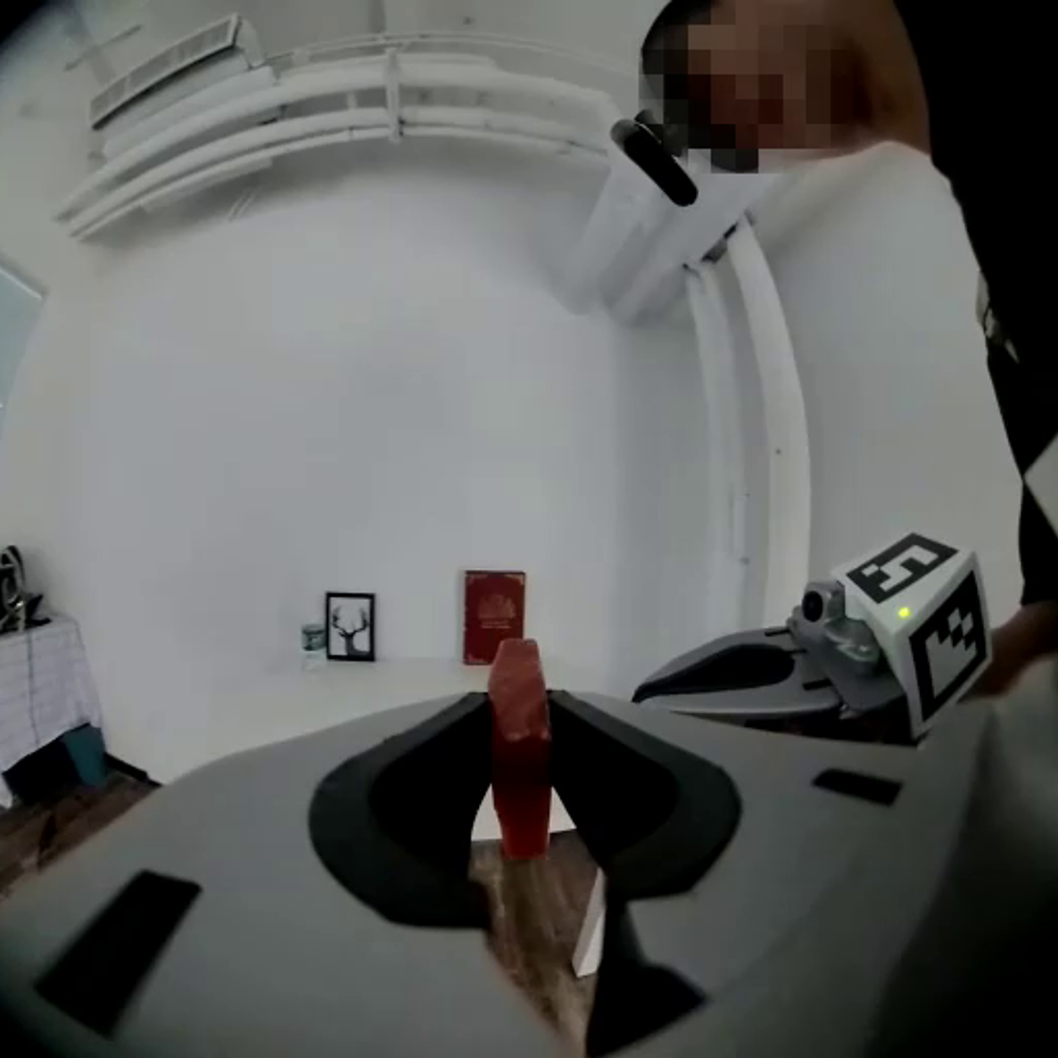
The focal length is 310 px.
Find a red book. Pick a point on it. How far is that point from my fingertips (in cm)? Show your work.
Where the fingertips would meet: at (528, 675), depth ≈ 11.0 cm
Red book: at (494, 618), depth ≈ 88.5 cm
Ahead = object depth - fingertip depth = 88.5 - 11.0 = 77.5 cm
Right of the fingertips ≈ -4.3 cm
Down from the fingertips ≈ 19.9 cm
Straight-line distance = √(ahead² + right² + down²) = √(77.5² + (-4.3)² + 19.9²) = 80.1 cm
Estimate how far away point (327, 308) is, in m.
0.880
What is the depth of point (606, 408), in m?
1.012
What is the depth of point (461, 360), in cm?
94.4
